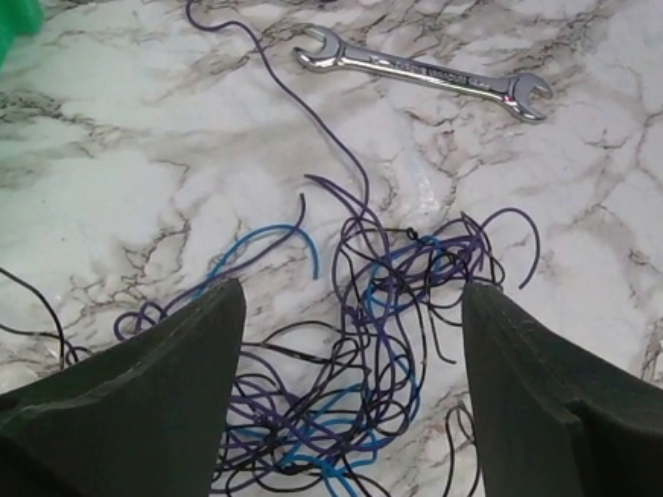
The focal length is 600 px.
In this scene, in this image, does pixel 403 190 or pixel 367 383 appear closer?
pixel 367 383

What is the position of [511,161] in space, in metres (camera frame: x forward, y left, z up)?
(0.325, -0.101, 0.048)

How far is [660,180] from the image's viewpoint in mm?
345

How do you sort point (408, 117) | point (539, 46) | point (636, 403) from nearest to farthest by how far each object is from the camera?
point (636, 403) → point (408, 117) → point (539, 46)

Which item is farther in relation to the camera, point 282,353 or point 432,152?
point 432,152

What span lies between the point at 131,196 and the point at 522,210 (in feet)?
0.66

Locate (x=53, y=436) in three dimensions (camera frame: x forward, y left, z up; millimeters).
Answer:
(64, 28, -19)

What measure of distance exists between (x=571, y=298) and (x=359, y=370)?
124 millimetres

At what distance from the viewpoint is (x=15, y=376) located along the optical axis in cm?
25.3

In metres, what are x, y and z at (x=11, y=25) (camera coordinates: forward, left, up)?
(0.270, 0.141, 0.099)

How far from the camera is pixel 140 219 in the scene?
0.28 metres

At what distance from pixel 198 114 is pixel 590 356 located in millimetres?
240

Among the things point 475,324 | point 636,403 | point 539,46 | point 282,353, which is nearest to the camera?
point 636,403

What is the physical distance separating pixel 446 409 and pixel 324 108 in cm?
16.3

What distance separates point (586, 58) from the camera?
1.156 feet

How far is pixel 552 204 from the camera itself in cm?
32.5

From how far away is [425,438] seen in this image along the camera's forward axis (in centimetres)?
28.2

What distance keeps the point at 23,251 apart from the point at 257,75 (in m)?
0.14

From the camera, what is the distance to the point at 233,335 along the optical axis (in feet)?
0.44

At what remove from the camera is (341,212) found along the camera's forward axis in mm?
298

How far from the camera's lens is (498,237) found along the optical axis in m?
0.31

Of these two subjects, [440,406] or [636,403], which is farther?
[440,406]

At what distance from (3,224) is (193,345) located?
196 mm
